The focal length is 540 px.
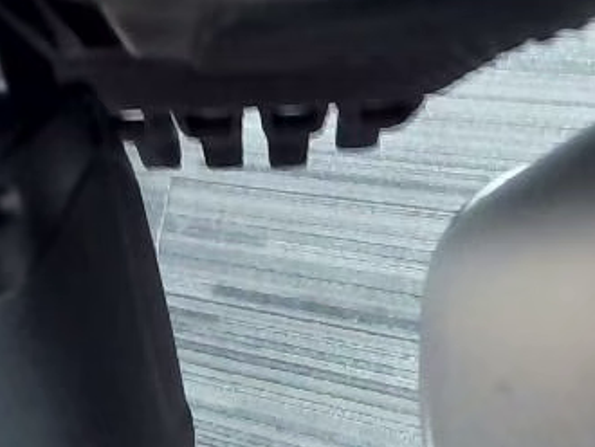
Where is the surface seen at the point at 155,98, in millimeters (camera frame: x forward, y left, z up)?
(72, 19, 17)

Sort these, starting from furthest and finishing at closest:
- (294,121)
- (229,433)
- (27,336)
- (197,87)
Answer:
(229,433) > (294,121) > (197,87) > (27,336)

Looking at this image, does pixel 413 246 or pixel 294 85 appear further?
pixel 413 246

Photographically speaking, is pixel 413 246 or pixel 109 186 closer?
pixel 109 186

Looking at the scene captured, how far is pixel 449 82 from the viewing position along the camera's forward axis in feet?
0.250

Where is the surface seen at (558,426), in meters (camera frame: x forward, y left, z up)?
(0.138, -0.062, -0.049)

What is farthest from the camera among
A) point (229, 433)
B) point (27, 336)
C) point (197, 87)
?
point (229, 433)

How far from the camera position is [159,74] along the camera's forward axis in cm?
6.6

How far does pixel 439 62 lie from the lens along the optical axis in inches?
2.65

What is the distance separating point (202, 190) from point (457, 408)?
0.534m

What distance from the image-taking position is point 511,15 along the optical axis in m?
0.058

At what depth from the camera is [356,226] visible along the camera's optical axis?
62.4 cm

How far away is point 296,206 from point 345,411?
9.24 inches

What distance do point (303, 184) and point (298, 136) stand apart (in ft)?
1.718

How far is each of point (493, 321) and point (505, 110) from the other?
1.679 feet

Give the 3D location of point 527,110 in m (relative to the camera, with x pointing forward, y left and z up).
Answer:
(0.615, -0.236, 0.116)

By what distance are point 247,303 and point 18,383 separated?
58.7 cm

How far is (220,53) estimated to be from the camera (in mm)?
61

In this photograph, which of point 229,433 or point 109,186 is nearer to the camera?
point 109,186

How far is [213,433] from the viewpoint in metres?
0.613

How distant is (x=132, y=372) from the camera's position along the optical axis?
0.205 feet

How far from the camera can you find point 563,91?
0.613 metres

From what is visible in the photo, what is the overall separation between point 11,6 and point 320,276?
582 millimetres
